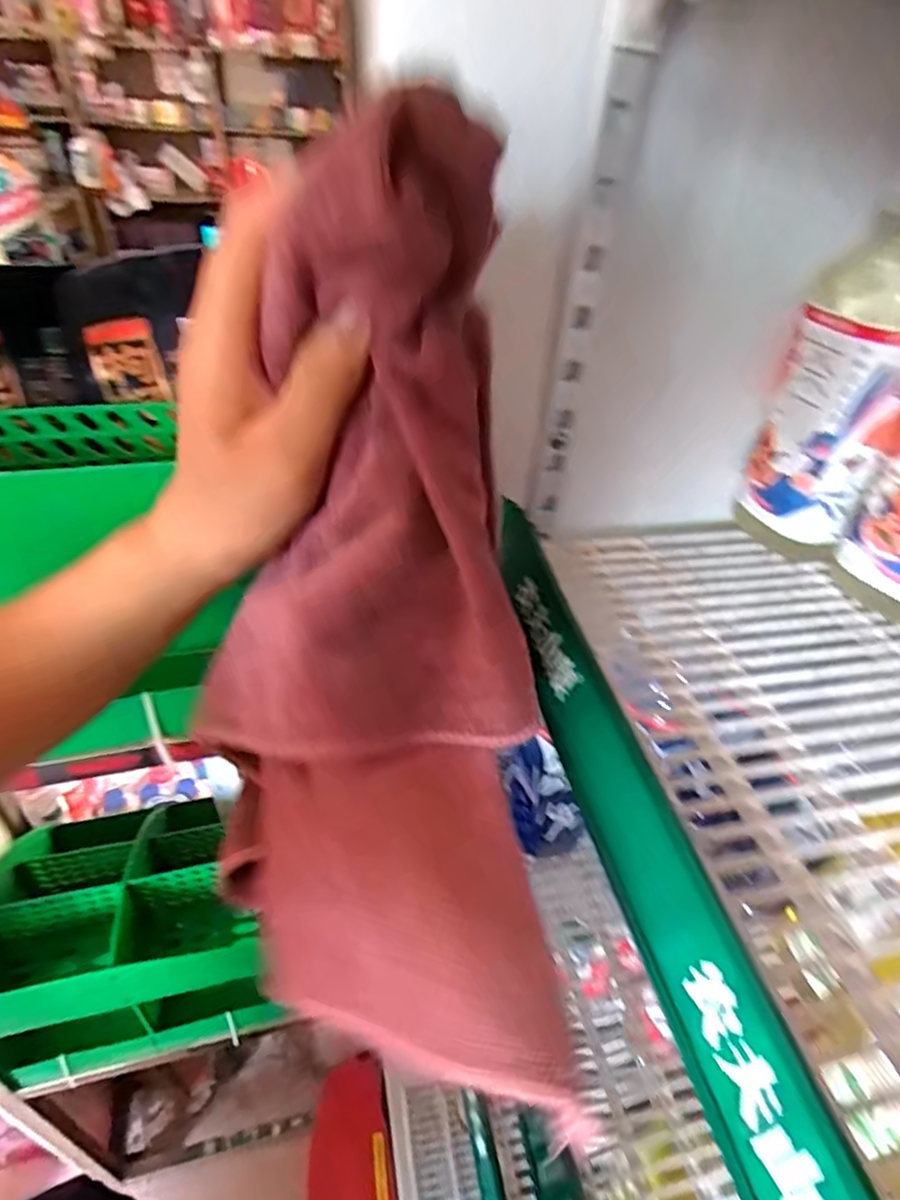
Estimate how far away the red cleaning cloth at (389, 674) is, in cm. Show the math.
Endpoints: (395, 86), (489, 1097)
Real size ≈ 33.8 cm
Apparent size = √((489 − 395)² + (1097 − 86)²) = 1015 px
Focal length ≈ 640 px
Depth = focal length × real size / apparent size = 640 × 33.8 / 1015 = 21.3 cm
